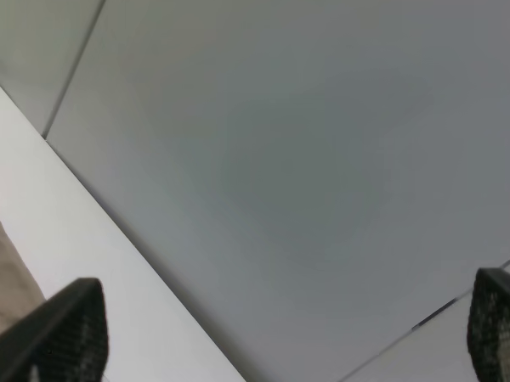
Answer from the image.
Question: Test item: indicate whether the jeans near x=11, y=293 is located left or right of the gripper.
Answer: Left

Question: I'd like the distance from the camera to the jeans near x=11, y=293. Give it in centimetres.
Answer: Approximately 41.3 cm

